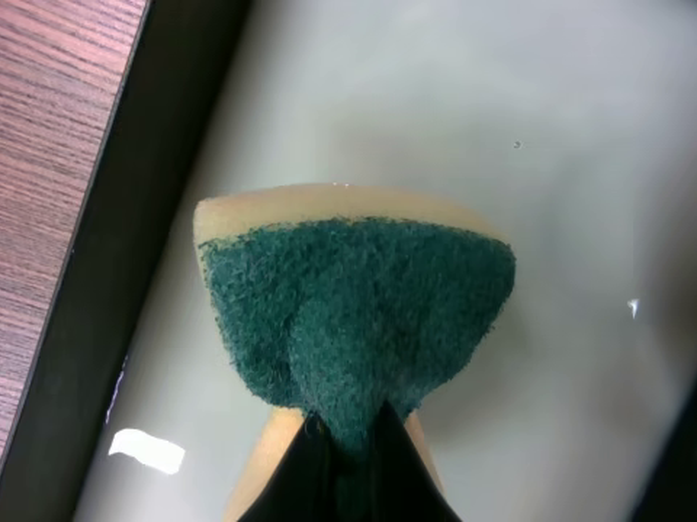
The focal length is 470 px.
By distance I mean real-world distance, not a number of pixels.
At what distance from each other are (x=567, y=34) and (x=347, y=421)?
0.417 feet

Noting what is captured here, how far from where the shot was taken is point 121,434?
0.149 metres

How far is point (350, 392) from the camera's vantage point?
0.278 ft

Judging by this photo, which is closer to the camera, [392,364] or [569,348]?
[392,364]

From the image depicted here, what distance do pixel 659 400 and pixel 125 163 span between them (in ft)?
0.564

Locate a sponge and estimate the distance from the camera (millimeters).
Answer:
[355, 319], 87 millimeters

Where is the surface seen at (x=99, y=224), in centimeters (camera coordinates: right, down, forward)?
(-5.6, -0.8, 10.6)

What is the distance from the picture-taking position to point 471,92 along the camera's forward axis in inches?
5.47

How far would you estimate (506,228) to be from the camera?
0.144 metres

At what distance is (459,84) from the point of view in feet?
0.455

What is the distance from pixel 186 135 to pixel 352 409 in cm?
8.9

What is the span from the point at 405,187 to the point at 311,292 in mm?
66

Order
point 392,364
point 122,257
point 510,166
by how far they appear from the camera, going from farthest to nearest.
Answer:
point 510,166 → point 122,257 → point 392,364

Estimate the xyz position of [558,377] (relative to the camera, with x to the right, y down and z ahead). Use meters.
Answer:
(0.068, 0.038, 0.150)

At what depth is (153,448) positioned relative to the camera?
0.492 feet

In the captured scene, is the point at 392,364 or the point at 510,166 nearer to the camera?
the point at 392,364

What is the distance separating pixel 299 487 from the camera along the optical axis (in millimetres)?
63

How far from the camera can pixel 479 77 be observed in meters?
0.138
